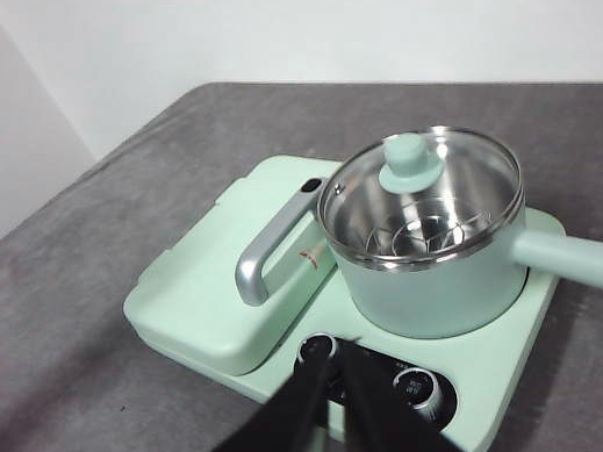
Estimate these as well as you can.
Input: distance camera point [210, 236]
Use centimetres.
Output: 54.4
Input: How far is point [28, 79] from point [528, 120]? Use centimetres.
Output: 125.4
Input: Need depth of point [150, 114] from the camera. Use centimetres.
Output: 133.5
